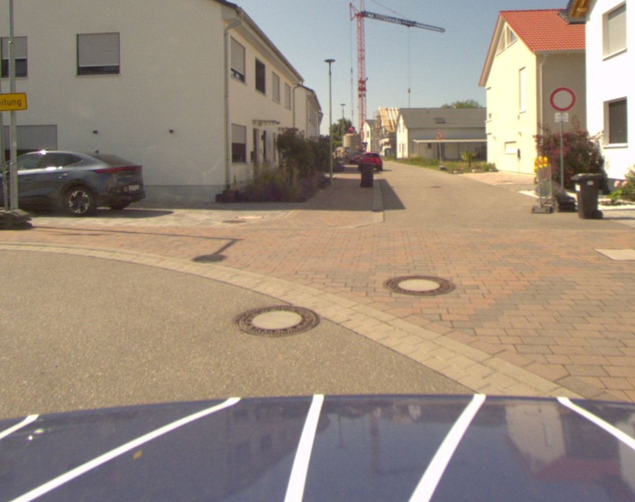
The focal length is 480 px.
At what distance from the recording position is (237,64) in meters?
15.5

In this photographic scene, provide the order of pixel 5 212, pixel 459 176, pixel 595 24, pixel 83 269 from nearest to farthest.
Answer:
1. pixel 83 269
2. pixel 5 212
3. pixel 595 24
4. pixel 459 176

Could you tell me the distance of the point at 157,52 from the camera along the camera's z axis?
45.2 ft

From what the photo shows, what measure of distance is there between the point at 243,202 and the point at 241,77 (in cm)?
502

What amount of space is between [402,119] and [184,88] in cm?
5864

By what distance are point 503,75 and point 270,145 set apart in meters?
14.7

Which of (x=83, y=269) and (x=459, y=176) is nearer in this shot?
(x=83, y=269)

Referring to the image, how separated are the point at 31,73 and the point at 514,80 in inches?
871

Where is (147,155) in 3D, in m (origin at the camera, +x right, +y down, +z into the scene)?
(-5.28, -3.00, 14.51)

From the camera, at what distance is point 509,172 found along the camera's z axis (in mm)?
26223

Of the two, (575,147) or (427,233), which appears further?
(575,147)

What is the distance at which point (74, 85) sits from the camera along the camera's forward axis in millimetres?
14286

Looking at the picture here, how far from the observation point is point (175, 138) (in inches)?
562

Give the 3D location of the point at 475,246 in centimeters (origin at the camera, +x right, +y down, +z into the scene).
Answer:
(262, -11, 802)

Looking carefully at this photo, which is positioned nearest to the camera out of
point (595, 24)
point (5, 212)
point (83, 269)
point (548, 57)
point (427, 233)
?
point (83, 269)

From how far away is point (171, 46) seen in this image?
13.7m

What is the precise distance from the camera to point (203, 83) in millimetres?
13804

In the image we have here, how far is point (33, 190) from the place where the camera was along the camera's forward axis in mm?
11274

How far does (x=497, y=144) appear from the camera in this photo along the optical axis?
28074mm

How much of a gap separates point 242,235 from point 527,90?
1897 centimetres

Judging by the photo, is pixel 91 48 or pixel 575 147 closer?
pixel 91 48

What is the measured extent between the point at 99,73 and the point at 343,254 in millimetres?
11252

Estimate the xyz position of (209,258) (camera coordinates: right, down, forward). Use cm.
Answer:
(-167, 7, 757)
